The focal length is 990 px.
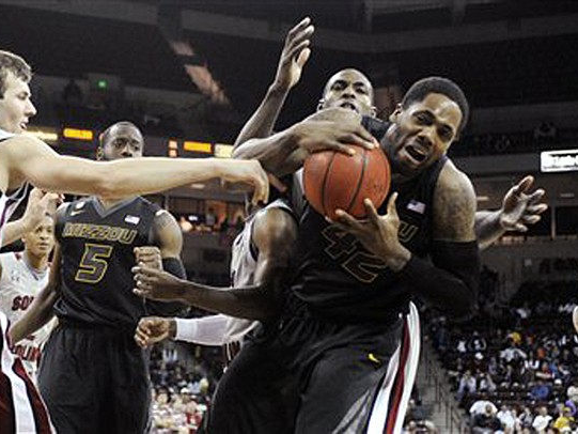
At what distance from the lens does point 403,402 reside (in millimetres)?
4383

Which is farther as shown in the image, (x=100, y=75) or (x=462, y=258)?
(x=100, y=75)

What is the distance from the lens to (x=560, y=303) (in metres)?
26.7

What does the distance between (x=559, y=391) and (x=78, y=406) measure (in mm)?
16284

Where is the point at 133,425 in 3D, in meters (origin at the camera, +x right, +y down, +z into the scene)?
(-0.88, 1.18, 5.59)

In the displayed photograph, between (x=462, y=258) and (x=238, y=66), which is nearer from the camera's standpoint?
(x=462, y=258)

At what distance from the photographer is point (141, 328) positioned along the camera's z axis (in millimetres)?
4989

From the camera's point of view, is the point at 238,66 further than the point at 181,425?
Yes

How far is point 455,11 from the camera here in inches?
1205

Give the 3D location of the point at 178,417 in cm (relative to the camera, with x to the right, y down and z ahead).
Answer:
(-171, 311, 1539)

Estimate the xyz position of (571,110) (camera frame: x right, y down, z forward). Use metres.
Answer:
(8.38, -3.16, 29.75)

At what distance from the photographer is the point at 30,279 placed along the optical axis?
285 inches

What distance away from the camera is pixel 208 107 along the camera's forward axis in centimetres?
2967

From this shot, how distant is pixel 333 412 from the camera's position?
13.2 ft

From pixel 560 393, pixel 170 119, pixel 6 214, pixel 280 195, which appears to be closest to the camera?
pixel 6 214

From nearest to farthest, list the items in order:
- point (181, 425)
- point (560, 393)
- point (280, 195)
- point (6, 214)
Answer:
point (6, 214) → point (280, 195) → point (181, 425) → point (560, 393)

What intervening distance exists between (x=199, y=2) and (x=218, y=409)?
28.4m

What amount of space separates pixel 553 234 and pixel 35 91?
16.2 metres

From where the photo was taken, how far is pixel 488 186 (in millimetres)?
29418

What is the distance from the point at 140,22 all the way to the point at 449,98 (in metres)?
28.7

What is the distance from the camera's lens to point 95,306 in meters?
5.70

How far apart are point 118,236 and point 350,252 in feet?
6.73

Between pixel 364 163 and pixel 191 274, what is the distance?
26.9 meters
